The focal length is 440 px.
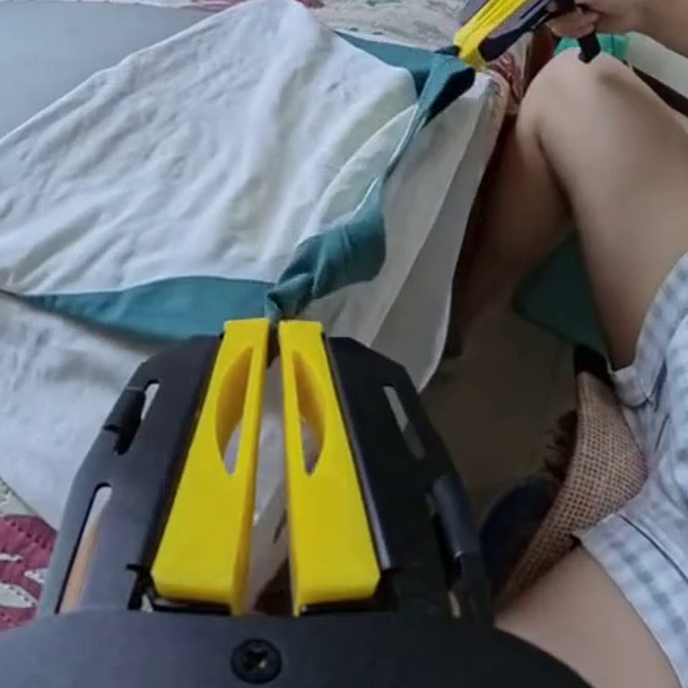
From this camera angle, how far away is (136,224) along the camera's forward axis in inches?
11.38

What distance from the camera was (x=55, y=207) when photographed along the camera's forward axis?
0.29 m

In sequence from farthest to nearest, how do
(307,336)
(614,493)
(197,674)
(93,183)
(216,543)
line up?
(614,493) > (93,183) > (307,336) > (216,543) > (197,674)

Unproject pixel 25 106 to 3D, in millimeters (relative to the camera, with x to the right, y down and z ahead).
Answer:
(-336, -257, 350)

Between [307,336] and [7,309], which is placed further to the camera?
[7,309]

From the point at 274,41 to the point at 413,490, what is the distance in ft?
1.80

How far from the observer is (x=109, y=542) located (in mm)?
62

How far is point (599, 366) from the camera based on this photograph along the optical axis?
1.734ft

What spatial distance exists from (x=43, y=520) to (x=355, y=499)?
0.22m

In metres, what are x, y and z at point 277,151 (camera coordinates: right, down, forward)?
(-0.053, -0.163, 0.350)

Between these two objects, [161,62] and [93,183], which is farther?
[161,62]

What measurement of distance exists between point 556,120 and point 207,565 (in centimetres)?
59.9

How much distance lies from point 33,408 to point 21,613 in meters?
0.12

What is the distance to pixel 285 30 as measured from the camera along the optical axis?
46.6 centimetres

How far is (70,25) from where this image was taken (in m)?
0.46

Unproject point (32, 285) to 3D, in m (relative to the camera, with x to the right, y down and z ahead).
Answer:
(-0.210, -0.038, 0.249)

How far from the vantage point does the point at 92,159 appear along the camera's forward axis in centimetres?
32.0

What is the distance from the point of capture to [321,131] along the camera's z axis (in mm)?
371

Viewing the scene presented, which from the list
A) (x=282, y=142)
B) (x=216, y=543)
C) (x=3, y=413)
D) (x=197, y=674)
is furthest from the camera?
(x=282, y=142)

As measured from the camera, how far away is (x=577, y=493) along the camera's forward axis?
42.8 cm

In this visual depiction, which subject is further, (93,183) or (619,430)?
(619,430)

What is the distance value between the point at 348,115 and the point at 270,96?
0.09 m

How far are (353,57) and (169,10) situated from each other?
0.32m
